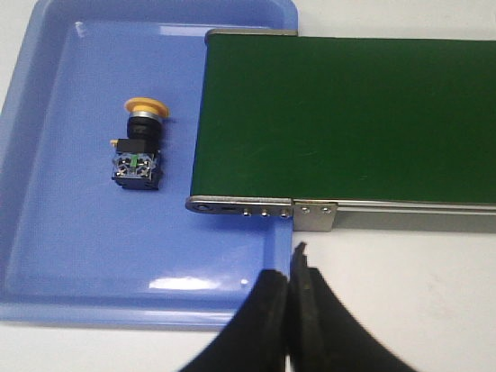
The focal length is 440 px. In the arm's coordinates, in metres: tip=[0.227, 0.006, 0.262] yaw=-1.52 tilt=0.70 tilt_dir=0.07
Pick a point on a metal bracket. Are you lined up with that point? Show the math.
Metal bracket: pixel (312, 215)
Where the gripper would land if lowered straight down: (283, 346)
Gap right in the image ≈ 0.020 m
Gap up in the image ≈ 0.094 m
Image right, in the arm's axes = (cos(yaw), sin(yaw)) = (cos(-1.52), sin(-1.52)) = (0.051, -0.999)
Image up, in the arm's axes = (-sin(yaw), cos(yaw)) = (0.999, 0.051)
Move = gap right × image right + gap up × image up = 0.020 × (0.051, -0.999) + 0.094 × (0.999, 0.051) = (0.095, -0.015) m
Goal = tip + move = (0.227, 0.006) + (0.095, -0.015) = (0.322, -0.009) m
Distance to move = √(0.095² + (-0.015)²) = 0.096 m
Lined up (within 0.02 m)? 0.096 ≥ 0.02, so no
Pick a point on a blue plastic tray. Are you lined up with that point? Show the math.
Blue plastic tray: pixel (96, 252)
Where the gripper would land if lowered straight down: (283, 346)
Gap right in the image ≈ -0.159 m
Gap up in the image ≈ 0.072 m
Image right, in the arm's axes = (cos(yaw), sin(yaw)) = (cos(-1.52), sin(-1.52)) = (0.051, -0.999)
Image up, in the arm's axes = (-sin(yaw), cos(yaw)) = (0.999, 0.051)
Move = gap right × image right + gap up × image up = -0.159 × (0.051, -0.999) + 0.072 × (0.999, 0.051) = (0.064, 0.163) m
Goal = tip + move = (0.227, 0.006) + (0.064, 0.163) = (0.291, 0.169) m
Distance to move = √(0.064² + 0.163²) = 0.175 m
Lined up (within 0.02 m)? 0.175 ≥ 0.02, so no
